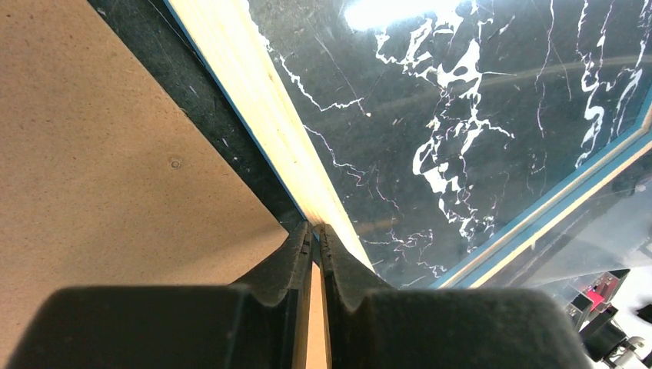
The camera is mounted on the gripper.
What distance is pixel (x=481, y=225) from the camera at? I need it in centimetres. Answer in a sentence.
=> Pixel (x=481, y=225) has a depth from the camera of 27.4 centimetres.
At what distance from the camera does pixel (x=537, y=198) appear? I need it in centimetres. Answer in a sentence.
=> From the viewpoint of this photo, pixel (x=537, y=198) is 30.1 centimetres away.
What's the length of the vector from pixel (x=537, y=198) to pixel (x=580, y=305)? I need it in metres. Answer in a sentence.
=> The Euclidean distance from pixel (x=537, y=198) to pixel (x=580, y=305) measures 0.612 metres.
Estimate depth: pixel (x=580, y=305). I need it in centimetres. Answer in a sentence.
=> From the viewpoint of this photo, pixel (x=580, y=305) is 71.9 centimetres away.
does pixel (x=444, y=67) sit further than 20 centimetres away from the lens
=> No.
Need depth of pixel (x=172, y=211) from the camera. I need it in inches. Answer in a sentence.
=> From the lens, pixel (x=172, y=211) is about 4.9 inches away.
